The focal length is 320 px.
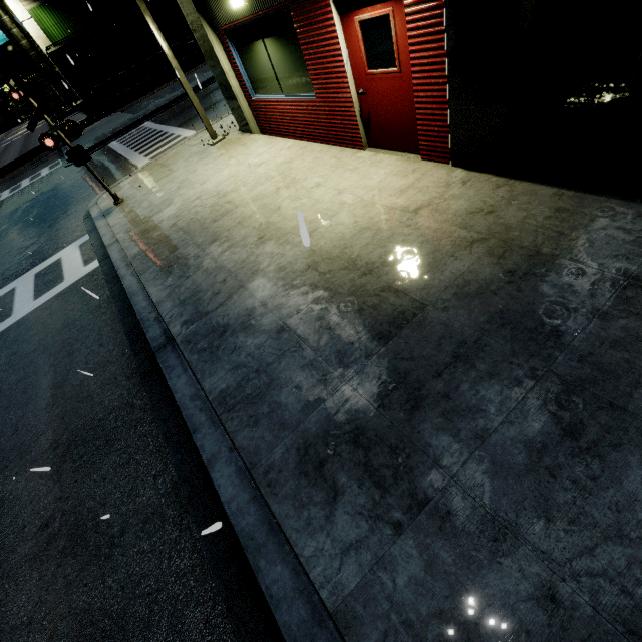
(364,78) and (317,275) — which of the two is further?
(364,78)

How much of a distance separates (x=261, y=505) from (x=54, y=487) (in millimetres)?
3140

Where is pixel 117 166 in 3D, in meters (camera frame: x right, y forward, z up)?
(-9.37, 14.81, 7.15)

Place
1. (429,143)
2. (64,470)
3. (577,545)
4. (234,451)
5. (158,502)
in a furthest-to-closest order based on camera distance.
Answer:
(429,143), (64,470), (158,502), (234,451), (577,545)

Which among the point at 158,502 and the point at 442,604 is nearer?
the point at 442,604

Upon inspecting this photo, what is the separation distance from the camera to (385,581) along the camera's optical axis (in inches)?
86.4

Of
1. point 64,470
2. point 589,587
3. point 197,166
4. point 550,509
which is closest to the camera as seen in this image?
point 589,587

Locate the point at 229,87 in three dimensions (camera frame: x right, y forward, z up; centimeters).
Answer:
(-260, 909, 660)

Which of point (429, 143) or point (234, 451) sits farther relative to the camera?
point (429, 143)

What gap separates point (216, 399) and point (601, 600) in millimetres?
3445

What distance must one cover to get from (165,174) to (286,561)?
11350mm

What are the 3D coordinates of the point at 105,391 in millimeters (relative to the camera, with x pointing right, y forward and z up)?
(-3268, 4875, -1074)

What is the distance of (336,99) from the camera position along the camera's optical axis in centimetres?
643

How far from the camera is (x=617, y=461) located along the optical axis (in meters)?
2.19

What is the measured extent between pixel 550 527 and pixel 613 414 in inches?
37.9

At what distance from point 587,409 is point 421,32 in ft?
16.4

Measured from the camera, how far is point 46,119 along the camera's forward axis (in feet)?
26.8

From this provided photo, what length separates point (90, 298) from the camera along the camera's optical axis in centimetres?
706

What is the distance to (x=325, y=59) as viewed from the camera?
235 inches

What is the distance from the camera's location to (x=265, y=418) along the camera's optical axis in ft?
10.9

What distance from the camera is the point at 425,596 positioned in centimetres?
208

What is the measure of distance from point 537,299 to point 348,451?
7.70 ft

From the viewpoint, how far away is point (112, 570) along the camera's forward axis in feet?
10.3
